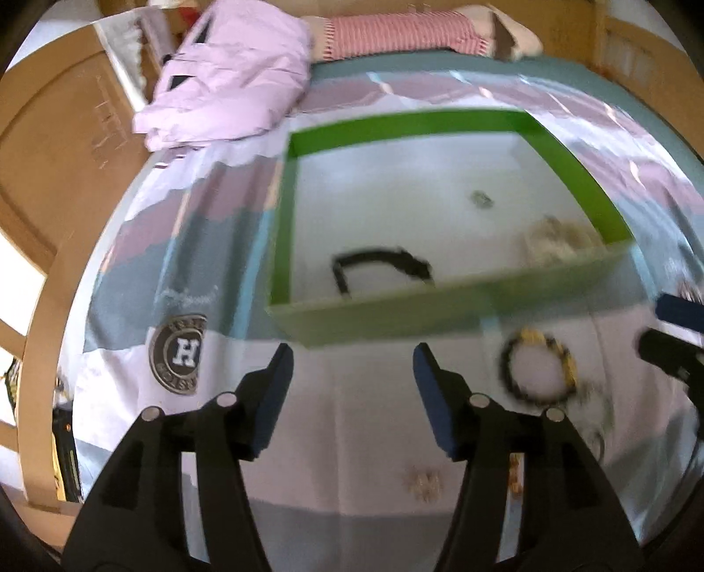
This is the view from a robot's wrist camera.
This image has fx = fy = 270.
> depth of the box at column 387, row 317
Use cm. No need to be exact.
Roughly 16 cm.
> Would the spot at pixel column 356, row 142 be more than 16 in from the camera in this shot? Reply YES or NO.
NO.
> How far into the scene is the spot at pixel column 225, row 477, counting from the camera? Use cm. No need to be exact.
Roughly 5 cm.
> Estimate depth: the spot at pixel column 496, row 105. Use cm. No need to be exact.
Roughly 34 cm.
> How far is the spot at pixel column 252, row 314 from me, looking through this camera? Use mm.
Roughly 225 mm.
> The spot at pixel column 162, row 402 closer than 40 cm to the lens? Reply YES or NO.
YES.
